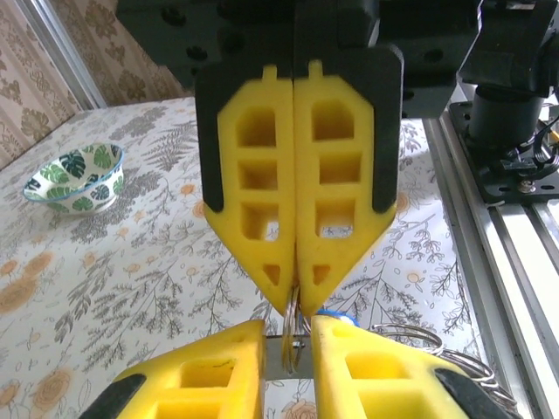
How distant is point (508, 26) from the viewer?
278 millimetres

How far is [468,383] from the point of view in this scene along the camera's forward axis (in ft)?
0.194

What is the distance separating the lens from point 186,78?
0.385ft

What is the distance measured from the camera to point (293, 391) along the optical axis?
228mm

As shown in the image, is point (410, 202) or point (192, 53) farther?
point (410, 202)

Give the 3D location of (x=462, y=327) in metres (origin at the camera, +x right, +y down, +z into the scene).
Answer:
(0.127, 0.083, 0.239)

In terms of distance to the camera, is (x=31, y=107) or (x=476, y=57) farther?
(x=31, y=107)

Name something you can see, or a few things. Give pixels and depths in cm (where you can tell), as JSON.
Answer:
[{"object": "bowl", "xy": [74, 179], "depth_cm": 46.7}, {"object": "blue key", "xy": [335, 315]}, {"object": "thin metal ring", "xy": [293, 325]}]

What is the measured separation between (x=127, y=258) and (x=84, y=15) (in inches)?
23.32

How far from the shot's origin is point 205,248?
35.0 centimetres

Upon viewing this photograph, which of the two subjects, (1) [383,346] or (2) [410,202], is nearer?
(1) [383,346]

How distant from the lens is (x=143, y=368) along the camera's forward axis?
67 mm

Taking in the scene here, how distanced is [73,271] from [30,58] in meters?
0.559

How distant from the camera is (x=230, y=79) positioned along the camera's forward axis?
86mm

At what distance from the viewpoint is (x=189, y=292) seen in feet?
1.017

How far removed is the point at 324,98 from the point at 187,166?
0.430m

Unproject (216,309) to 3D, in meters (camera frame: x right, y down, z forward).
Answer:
(-0.057, 0.085, 0.291)

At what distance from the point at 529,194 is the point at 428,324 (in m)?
0.168
